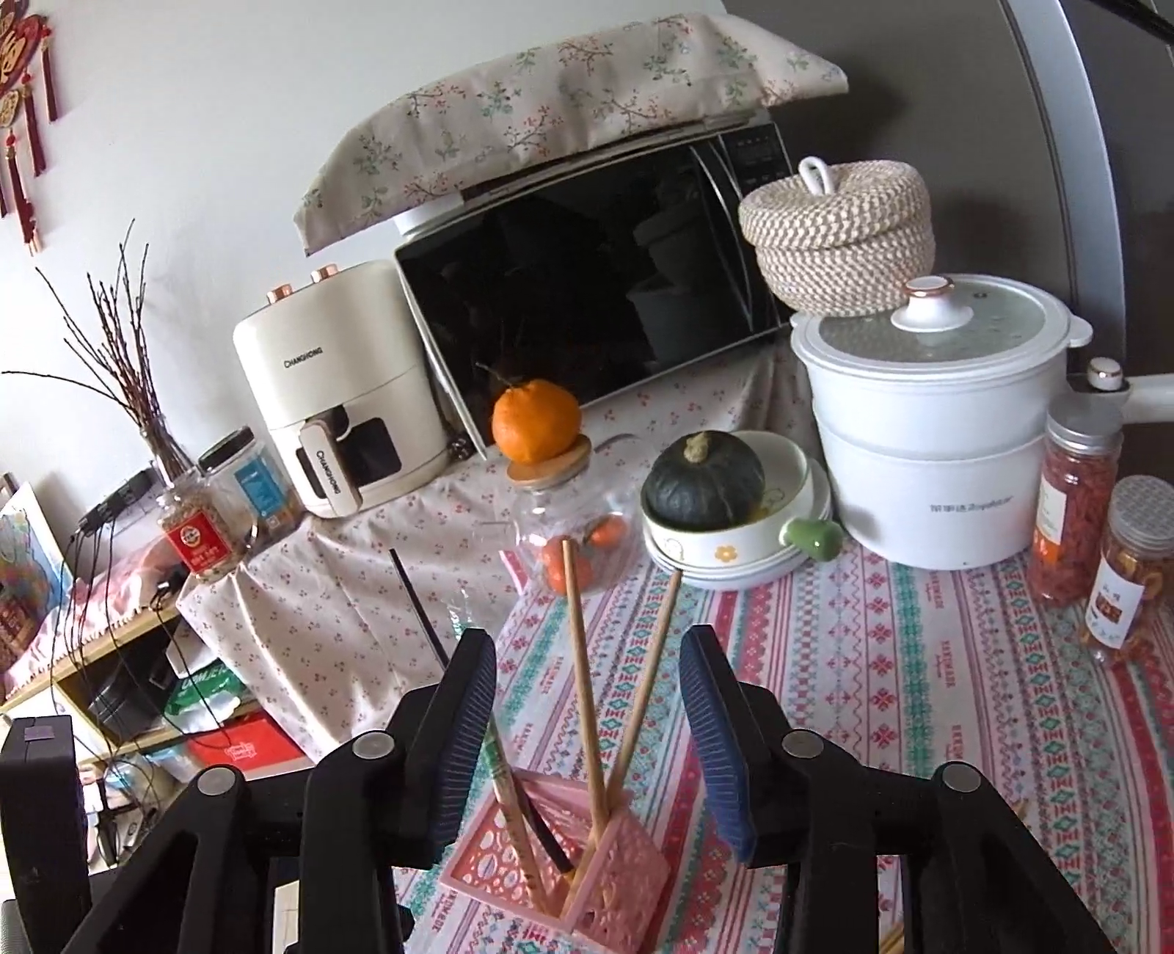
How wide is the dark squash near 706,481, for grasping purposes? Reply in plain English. It measures about 0.104 m.
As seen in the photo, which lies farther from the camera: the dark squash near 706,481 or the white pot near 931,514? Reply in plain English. That would be the dark squash.
